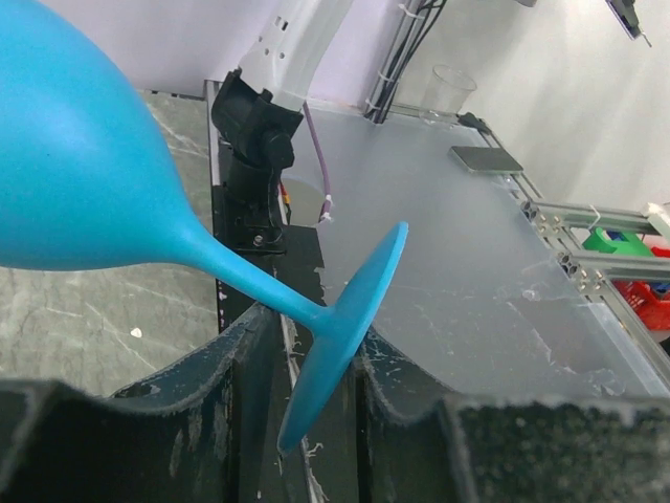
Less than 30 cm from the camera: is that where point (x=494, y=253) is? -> nope
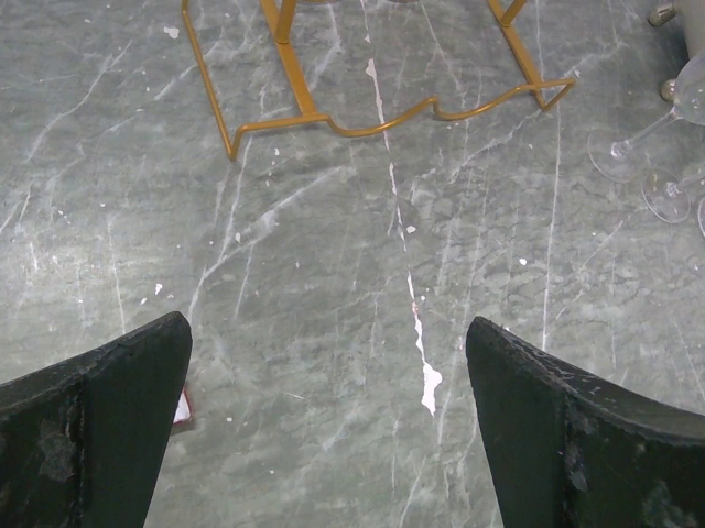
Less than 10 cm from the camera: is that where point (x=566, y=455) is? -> yep
